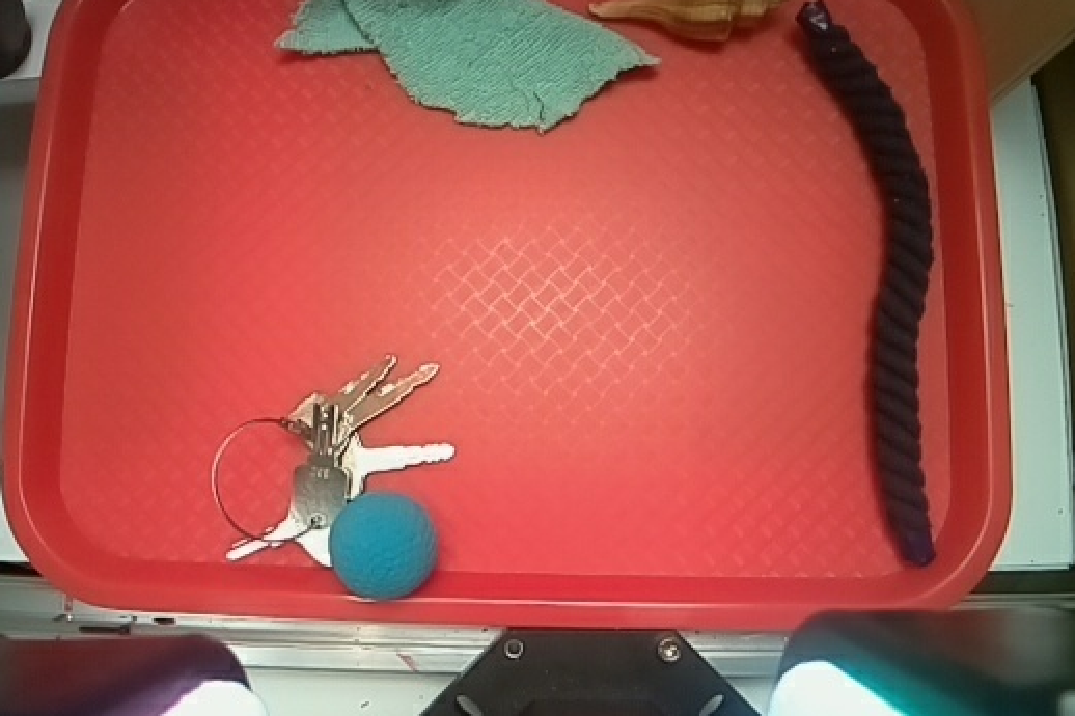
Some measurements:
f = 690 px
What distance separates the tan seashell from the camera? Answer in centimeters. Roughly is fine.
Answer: 30
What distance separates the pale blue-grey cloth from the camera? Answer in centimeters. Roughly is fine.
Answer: 31
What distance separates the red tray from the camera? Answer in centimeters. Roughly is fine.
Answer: 30
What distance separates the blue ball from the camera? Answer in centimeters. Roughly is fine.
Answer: 27
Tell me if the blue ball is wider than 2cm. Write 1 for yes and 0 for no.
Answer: 1
